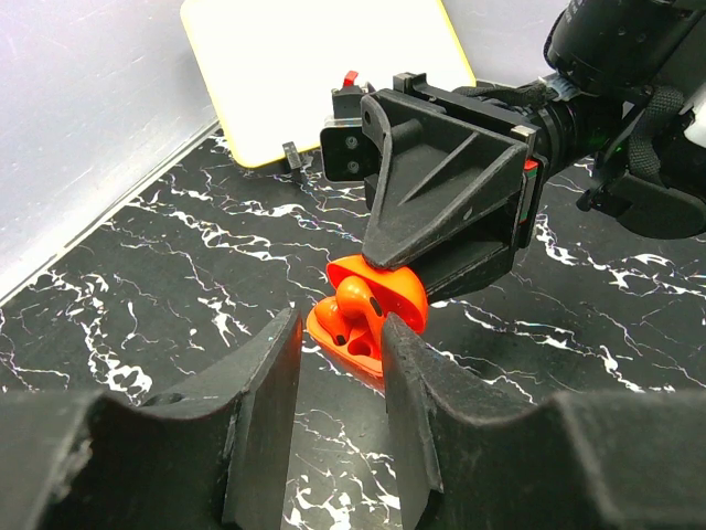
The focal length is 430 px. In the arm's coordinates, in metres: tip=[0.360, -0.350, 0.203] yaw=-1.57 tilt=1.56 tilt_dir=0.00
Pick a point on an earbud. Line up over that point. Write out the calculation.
Earbud: at (327, 311)
Going straight down, the gripper lands at: (344, 347)
Gap right in the picture ≈ -0.006 m
Gap up in the picture ≈ 0.012 m
Picture right, in the arm's axes = (cos(yaw), sin(yaw)) = (cos(-1.57), sin(-1.57)) = (0.001, -1.000)
Picture up, in the arm's axes = (-sin(yaw), cos(yaw)) = (1.000, 0.001)
Move = gap right · picture right + gap up · picture up = -0.006 · (0.001, -1.000) + 0.012 · (1.000, 0.001) = (0.012, 0.006) m
New position = tip + move = (0.360, -0.350) + (0.012, 0.006) = (0.372, -0.344) m
Distance to move = √(0.012² + 0.006²) = 0.013 m
Lined up already (within 0.02 m)? 0.013 < 0.02, so yes
